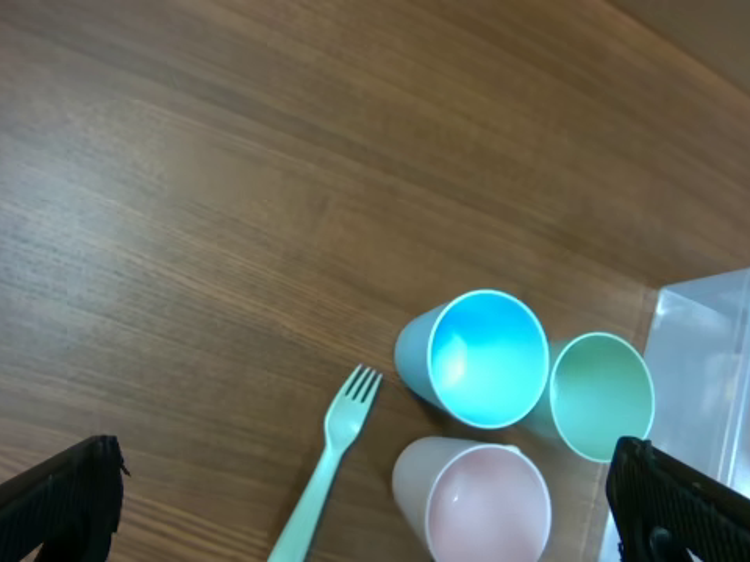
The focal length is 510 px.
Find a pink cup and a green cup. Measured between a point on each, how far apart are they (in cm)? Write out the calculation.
Pink cup: pixel (472, 500), depth ~ 29.2 cm
Green cup: pixel (594, 408), depth ~ 33.5 cm
Gap in the image plane ~ 9.9 cm
Depth gap = 33.5 - 29.2 = 4.3 cm
Straight-line distance = sqrt(gap in the image plane**2 + depth gap**2) = sqrt(9.9**2 + 4.3**2) = 10.8 cm
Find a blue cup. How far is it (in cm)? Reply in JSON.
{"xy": [472, 345], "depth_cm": 35.2}
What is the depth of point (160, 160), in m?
0.325
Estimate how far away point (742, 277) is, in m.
0.349
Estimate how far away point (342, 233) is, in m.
0.354
